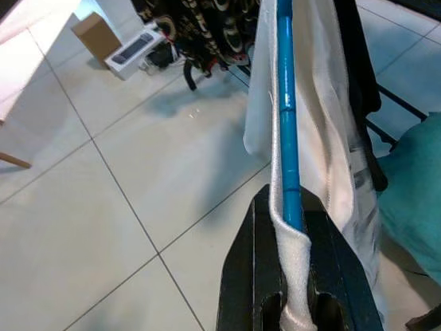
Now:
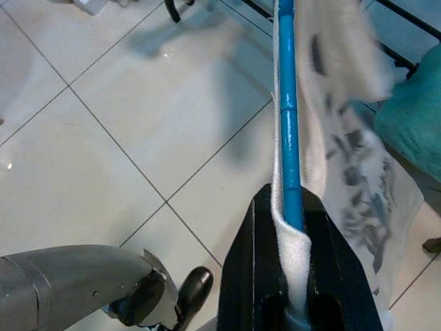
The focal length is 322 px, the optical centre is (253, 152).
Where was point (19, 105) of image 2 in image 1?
[47, 153]
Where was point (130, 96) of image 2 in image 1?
[143, 152]
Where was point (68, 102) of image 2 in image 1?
[89, 153]
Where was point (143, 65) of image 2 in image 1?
[158, 125]
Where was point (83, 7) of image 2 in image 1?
[116, 74]
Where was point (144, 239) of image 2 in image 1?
[132, 289]
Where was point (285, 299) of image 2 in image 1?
on the gripper
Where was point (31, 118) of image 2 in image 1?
[54, 165]
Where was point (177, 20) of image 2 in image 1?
[193, 88]
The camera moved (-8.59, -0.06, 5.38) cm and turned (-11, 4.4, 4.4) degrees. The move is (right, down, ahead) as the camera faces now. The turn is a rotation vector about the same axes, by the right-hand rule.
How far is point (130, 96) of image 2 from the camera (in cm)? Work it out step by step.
Match in image 1: (143, 152)
Lens distortion: small
With the camera's turn undone = (143, 152) rotated by (11, -4.4, -4.4) degrees = (110, 98)
Shift in x = 110 − 130 = -20 px
Pixels from centre = 110 − 253 = -143 px
Depth = (focal length × move right − pixels from centre × move ahead) ÷ shift = (322 × (-8.59) − (-143) × 5.38) ÷ (-20) = (-2765.98 − (-769.34)) ÷ (-20) = -1996.64 ÷ (-20) = 99.8 cm
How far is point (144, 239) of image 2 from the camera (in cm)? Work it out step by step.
Match in image 1: (132, 289)
Lens distortion: small
With the camera's turn undone = (132, 289) rotated by (11, -4.4, -4.4) degrees = (120, 233)
Shift in x = 120 − 144 = -24 px
Pixels from centre = 120 − 253 = -133 px
Depth = (focal length × move right − pixels from centre × move ahead) ÷ shift = (322 × (-8.59) − (-133) × 5.38) ÷ (-24) = (-2765.98 − (-715.54)) ÷ (-24) = -2050.44 ÷ (-24) = 85.4 cm
